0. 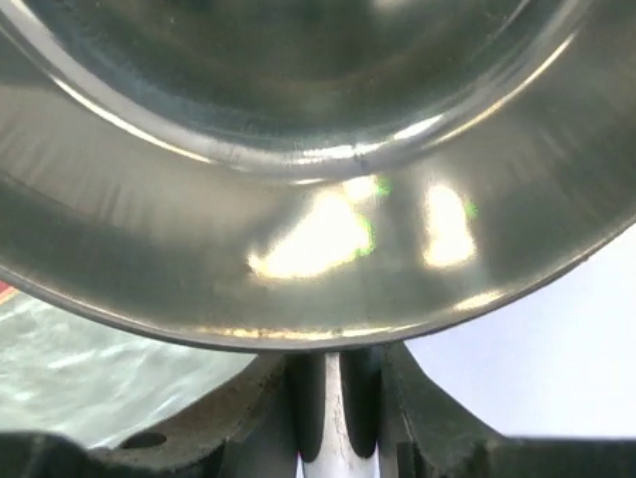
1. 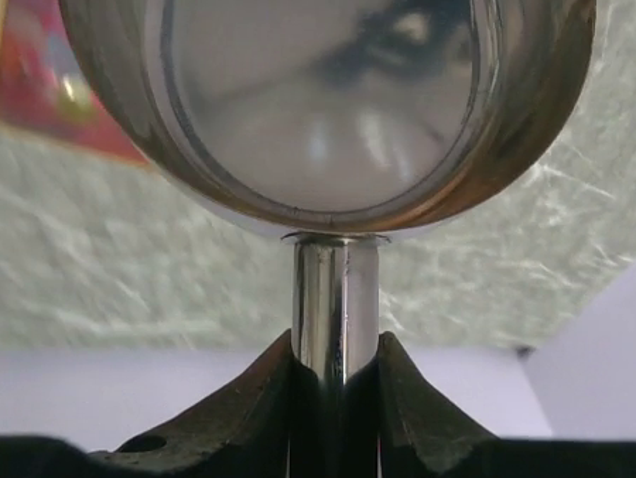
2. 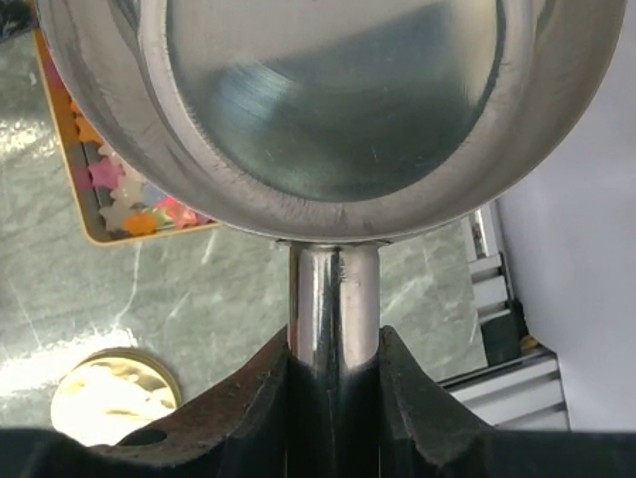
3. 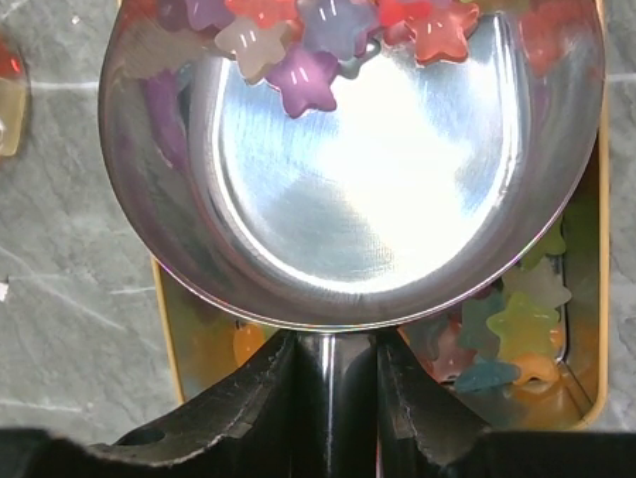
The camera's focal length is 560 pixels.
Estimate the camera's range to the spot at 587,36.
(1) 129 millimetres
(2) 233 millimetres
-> 1
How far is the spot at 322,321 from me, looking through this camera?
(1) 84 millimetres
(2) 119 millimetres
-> 2
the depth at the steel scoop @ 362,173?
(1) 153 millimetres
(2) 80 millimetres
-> 1
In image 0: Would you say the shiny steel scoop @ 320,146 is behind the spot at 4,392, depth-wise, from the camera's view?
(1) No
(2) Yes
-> 1
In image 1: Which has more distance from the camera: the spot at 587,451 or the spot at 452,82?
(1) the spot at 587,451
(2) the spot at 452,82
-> 2
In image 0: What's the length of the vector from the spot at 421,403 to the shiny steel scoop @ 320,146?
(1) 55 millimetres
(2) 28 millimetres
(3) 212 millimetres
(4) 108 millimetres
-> 1
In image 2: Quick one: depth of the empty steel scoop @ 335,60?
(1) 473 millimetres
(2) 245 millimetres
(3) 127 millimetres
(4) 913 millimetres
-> 3
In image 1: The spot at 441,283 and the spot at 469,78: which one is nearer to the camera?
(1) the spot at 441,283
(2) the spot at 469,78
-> 2
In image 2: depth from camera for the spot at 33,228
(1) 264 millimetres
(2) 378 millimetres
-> 2
